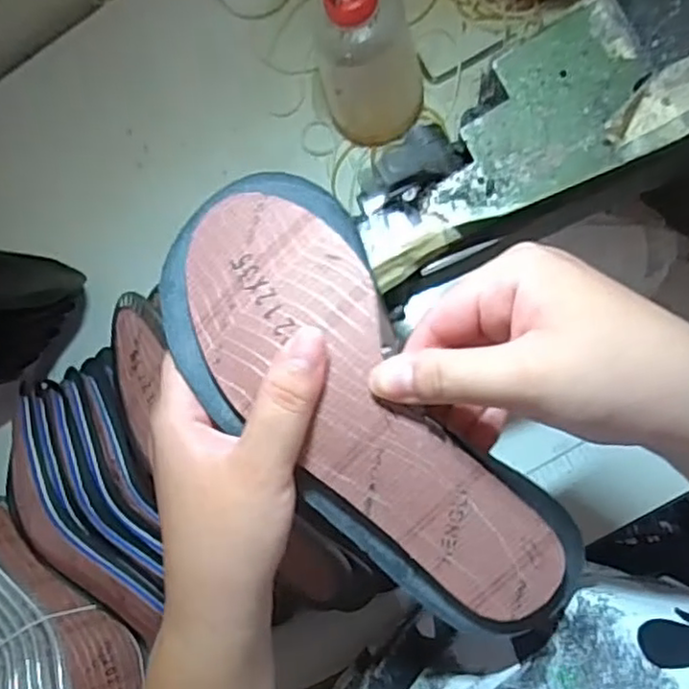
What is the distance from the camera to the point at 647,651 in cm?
23.7

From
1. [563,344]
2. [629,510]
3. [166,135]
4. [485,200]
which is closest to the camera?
[563,344]

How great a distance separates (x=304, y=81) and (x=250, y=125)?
1.92 inches

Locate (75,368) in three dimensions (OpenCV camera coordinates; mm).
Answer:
(-195, 21, 483)

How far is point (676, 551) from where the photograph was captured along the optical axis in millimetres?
483

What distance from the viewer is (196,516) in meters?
0.259

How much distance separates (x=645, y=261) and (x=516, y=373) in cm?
26.2

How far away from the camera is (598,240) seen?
1.526 feet

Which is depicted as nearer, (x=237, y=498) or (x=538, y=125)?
(x=237, y=498)

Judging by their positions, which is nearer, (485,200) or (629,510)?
(485,200)

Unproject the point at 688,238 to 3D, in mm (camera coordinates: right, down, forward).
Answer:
(229, -66, 466)

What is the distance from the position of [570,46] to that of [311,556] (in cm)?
29.2

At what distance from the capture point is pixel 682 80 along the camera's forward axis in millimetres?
295

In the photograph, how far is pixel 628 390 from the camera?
0.230 m

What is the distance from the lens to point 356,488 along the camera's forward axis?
0.277 metres

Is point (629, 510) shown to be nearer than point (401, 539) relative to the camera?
No

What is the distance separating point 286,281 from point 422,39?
29.9 centimetres

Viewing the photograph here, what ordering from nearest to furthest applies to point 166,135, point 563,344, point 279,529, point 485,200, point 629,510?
point 563,344 < point 279,529 < point 485,200 < point 629,510 < point 166,135

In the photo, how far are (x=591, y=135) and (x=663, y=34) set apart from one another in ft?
0.158

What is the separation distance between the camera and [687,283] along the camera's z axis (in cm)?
45.7

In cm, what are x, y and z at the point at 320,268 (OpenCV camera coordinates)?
(-1.0, -2.9, 28.2)

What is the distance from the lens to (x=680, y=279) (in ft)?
1.500

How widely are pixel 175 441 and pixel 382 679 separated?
0.189 meters
